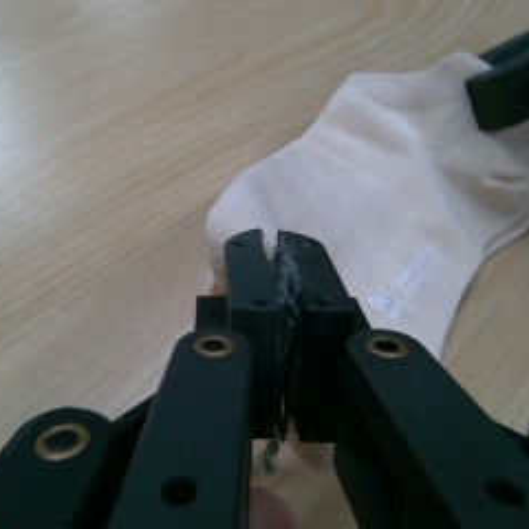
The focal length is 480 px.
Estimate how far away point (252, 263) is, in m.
0.10
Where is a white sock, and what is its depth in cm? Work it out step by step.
Location: (413, 190)
Edges: (302, 137), (481, 262)
Size in pixels = √((481 - 302)² + (262 - 137)²) = 218 px
True size ≈ 8.7 cm
Depth = focal length × true size / size in pixels = 480 × 8.7 / 218 = 19.2 cm
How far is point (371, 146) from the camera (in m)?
0.20
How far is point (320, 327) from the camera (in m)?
0.08
